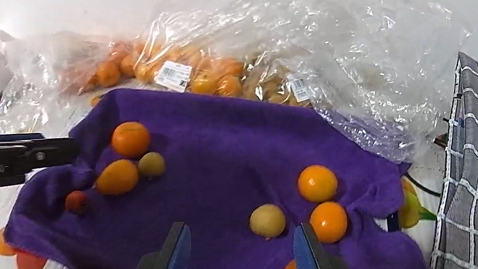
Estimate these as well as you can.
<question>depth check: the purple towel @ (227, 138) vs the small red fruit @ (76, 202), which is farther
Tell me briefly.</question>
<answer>I'd go with the purple towel.</answer>
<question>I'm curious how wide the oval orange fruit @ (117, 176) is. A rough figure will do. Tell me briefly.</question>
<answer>Maybe 3 cm.</answer>
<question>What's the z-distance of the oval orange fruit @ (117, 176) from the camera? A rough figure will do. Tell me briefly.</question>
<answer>Its depth is about 25 cm.</answer>
